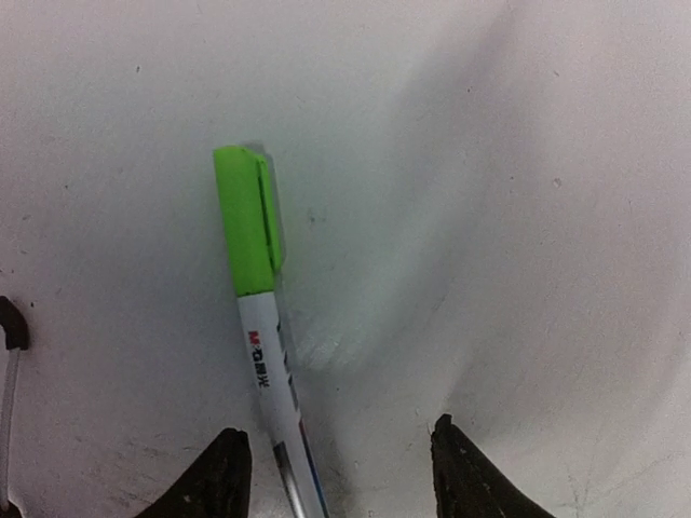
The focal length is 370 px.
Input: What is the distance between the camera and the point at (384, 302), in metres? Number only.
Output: 0.101
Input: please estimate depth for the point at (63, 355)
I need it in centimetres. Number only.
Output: 11.2
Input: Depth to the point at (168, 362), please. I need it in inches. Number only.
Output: 4.2
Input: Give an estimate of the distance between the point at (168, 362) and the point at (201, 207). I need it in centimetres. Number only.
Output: 5.0
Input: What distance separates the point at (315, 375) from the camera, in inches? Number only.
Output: 4.0
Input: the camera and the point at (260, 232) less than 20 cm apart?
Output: Yes.
